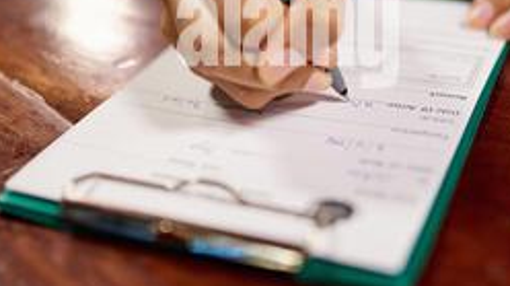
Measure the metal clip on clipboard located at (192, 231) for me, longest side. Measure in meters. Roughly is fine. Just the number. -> 0.13
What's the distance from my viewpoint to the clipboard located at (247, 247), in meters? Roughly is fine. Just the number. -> 0.60
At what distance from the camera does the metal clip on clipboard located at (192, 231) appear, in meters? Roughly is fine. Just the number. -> 0.61
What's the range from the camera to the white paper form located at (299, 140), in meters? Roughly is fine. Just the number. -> 0.68
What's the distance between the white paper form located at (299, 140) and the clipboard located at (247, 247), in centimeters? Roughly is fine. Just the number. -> 9
